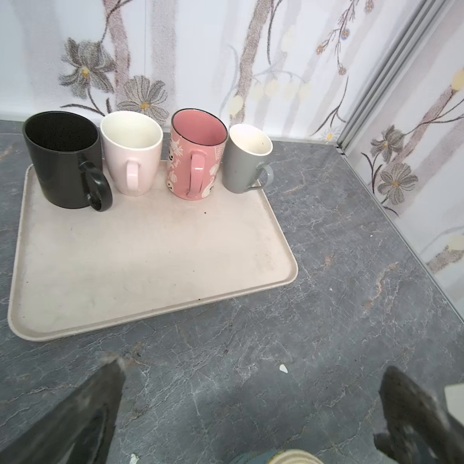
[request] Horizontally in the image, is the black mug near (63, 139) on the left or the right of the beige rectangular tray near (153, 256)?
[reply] left
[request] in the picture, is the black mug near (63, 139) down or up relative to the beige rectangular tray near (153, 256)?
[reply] up
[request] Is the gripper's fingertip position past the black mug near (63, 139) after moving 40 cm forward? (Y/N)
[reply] Y.
